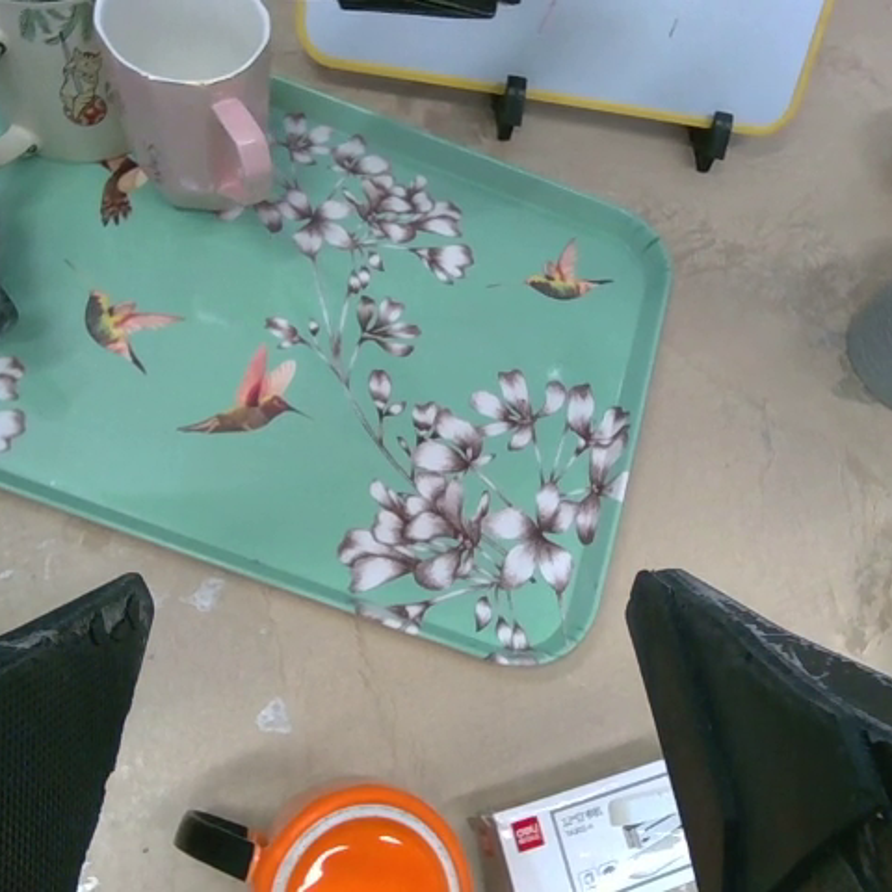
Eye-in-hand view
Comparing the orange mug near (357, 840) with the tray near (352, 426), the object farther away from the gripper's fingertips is the tray.
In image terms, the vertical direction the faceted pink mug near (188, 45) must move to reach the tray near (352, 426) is down.
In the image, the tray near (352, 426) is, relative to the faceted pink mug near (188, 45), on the right.
